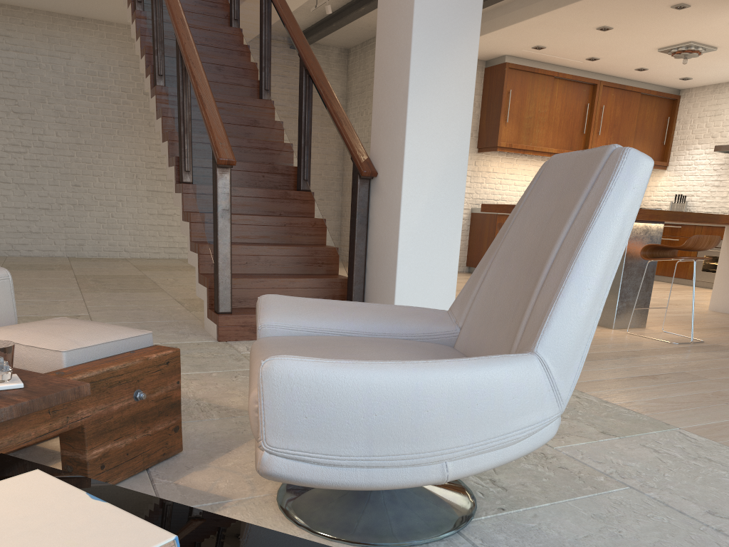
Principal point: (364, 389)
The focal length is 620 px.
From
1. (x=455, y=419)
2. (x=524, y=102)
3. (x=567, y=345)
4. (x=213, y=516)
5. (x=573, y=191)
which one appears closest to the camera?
(x=213, y=516)

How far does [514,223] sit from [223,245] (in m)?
2.25

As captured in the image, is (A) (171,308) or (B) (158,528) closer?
(B) (158,528)

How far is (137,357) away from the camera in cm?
184

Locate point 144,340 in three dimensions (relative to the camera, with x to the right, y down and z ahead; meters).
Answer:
(-0.70, -0.16, 1.97)

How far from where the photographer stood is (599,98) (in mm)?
8776

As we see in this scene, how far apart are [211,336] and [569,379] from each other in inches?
111

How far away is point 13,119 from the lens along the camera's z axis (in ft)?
24.6

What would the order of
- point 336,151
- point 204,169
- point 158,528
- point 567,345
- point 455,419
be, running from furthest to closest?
point 336,151, point 204,169, point 567,345, point 455,419, point 158,528

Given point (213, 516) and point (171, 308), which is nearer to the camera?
point (213, 516)

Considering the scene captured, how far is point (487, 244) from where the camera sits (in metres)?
8.62

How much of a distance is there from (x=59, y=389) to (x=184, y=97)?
351 centimetres

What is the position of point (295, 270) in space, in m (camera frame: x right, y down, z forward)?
(-0.48, -0.84, 4.36)

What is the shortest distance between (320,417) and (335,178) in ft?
11.3

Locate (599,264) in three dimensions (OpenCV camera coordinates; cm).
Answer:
(55, -29, 145)

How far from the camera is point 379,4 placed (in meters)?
3.70

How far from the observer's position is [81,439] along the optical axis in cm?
168

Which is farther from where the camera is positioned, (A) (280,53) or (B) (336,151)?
(A) (280,53)

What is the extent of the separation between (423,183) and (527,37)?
474 centimetres

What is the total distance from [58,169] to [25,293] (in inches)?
140

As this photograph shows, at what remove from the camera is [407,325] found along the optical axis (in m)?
2.00

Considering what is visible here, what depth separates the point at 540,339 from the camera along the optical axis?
4.71ft

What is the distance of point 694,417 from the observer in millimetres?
2779
